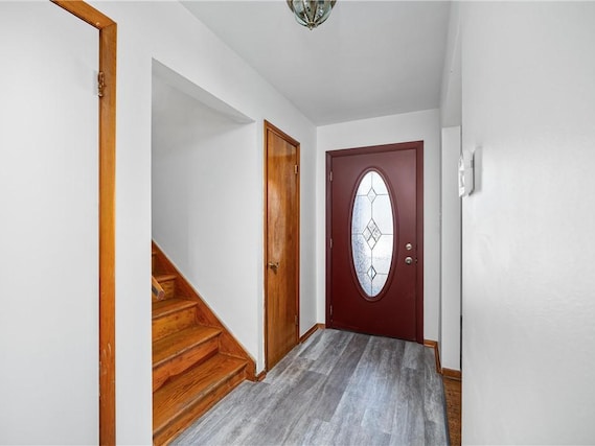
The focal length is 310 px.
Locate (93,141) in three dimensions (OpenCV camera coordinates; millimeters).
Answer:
(-835, -333, 1242)

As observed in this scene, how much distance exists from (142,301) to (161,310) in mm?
1065

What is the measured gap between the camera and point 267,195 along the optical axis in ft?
8.57

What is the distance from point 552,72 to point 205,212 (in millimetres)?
2555

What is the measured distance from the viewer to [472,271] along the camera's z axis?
1112 mm

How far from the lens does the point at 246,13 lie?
1776 millimetres

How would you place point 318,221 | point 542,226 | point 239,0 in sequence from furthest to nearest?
point 318,221, point 239,0, point 542,226

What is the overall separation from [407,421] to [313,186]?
2.43m

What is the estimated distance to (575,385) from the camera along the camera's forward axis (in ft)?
1.24

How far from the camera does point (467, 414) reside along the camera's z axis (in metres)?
1.20

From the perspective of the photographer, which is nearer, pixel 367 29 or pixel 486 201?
pixel 486 201

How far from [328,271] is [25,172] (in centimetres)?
310

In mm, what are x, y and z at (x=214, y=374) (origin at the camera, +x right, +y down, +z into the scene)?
(-618, 1128, 2301)

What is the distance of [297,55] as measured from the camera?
7.33 feet

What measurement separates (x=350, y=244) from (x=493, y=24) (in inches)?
116

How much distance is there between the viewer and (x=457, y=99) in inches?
82.6

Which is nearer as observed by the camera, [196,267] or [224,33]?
[224,33]

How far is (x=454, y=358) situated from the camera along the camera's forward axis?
2.60 meters

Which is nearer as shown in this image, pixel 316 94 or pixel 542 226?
pixel 542 226

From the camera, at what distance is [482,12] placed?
896 millimetres

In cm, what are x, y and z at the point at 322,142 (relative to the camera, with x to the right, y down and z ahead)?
(29, -97, 378)

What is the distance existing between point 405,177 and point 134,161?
274 cm

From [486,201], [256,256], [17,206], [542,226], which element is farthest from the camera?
[256,256]
